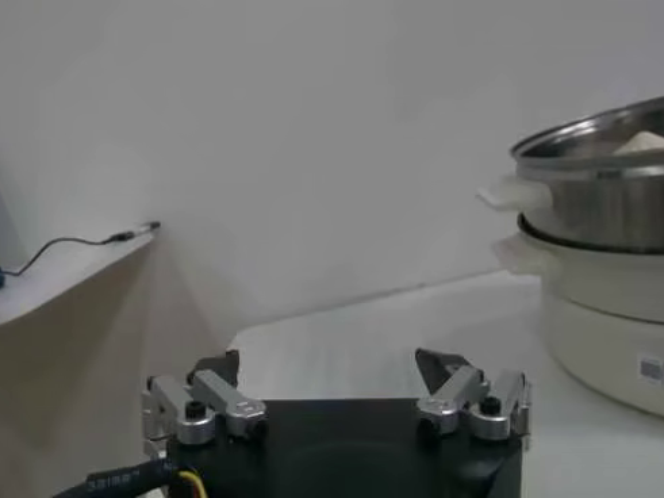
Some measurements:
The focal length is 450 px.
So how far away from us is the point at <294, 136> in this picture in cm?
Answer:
70.0 centimeters
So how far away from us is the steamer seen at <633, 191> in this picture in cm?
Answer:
31.4 centimeters
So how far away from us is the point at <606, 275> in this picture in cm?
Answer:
35.0 centimeters
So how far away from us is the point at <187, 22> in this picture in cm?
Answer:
66.6 centimeters
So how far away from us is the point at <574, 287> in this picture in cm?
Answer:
38.5 centimeters
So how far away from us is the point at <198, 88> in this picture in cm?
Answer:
69.0 centimeters
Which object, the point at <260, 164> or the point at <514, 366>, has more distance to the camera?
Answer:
the point at <260, 164>
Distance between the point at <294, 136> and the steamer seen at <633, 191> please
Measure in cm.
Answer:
48.9 centimeters
